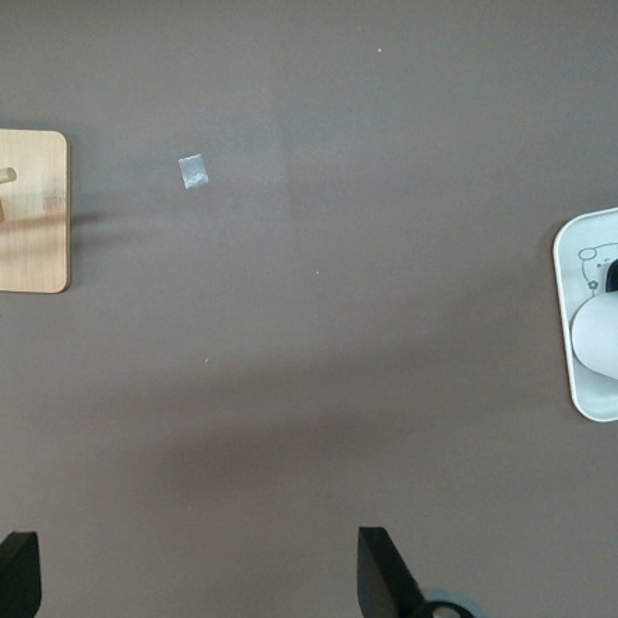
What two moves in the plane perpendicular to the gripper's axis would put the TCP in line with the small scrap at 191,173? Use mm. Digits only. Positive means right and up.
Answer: [-34, 193]
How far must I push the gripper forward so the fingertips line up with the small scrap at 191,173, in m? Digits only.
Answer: 0.393
